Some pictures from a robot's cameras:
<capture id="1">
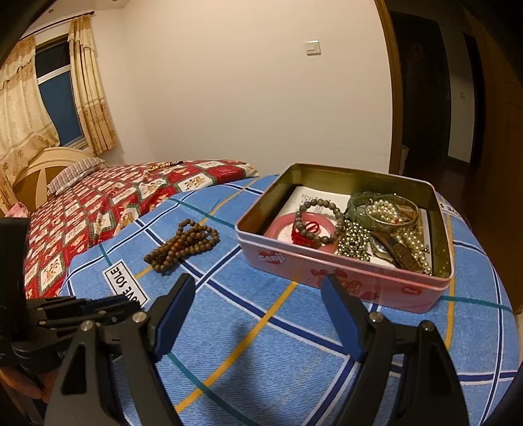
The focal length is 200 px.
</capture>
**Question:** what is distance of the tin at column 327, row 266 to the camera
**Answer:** 14.2 cm

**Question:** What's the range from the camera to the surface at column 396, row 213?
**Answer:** 17.7 cm

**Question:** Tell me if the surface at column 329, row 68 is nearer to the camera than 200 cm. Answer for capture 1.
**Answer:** yes

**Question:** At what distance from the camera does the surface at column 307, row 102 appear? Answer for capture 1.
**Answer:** 101.2 cm

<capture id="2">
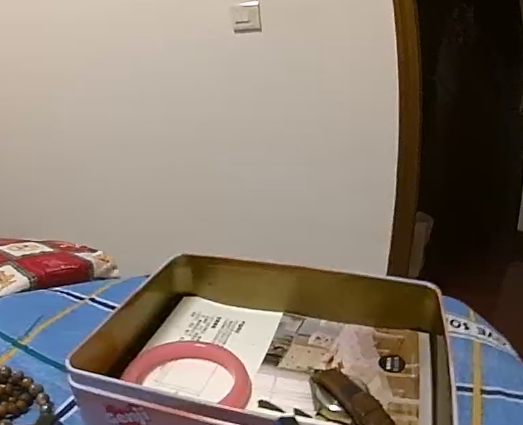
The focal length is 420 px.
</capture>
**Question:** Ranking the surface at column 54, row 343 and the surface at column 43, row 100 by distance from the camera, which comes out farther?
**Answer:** the surface at column 43, row 100

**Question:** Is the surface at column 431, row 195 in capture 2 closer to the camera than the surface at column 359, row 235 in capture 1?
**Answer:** no

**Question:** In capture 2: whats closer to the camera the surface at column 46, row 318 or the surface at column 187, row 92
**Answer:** the surface at column 46, row 318

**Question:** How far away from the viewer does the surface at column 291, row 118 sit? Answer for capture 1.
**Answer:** 112.7 cm

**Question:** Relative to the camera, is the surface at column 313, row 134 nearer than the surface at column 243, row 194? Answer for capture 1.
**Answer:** no

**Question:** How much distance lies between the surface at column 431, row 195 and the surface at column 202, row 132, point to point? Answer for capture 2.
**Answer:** 187.9 cm

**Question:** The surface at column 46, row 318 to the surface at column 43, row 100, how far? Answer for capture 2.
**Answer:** 136.4 cm

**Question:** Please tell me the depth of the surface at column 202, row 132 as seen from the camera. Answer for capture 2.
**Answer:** 131.4 cm

